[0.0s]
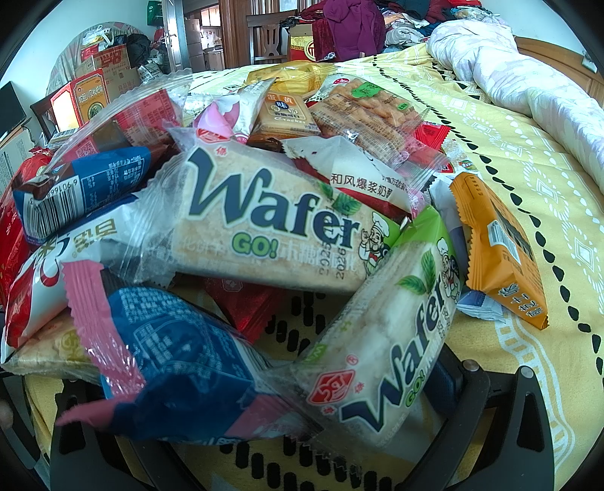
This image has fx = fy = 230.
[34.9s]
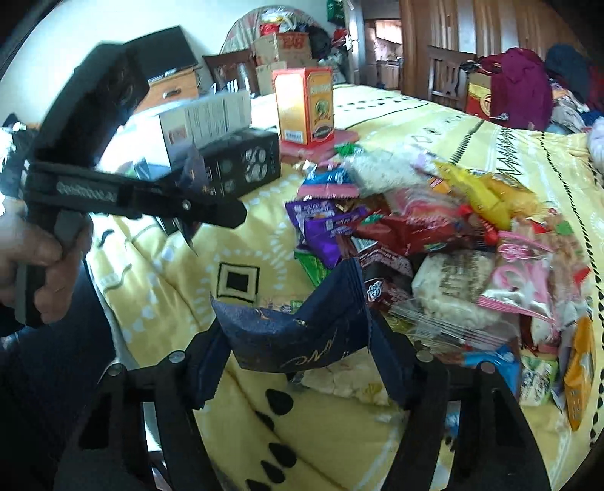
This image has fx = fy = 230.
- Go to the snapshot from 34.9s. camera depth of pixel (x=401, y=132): 45.2 centimeters
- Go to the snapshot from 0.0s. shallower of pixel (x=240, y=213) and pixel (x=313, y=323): Pixel (x=240, y=213)
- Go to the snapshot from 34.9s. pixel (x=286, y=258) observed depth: 21.3 centimeters
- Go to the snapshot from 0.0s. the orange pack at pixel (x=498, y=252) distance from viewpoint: 7.0 centimeters
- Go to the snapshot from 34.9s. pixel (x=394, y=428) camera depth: 9.3 centimeters
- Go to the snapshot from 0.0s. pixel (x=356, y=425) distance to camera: 4.8 centimeters
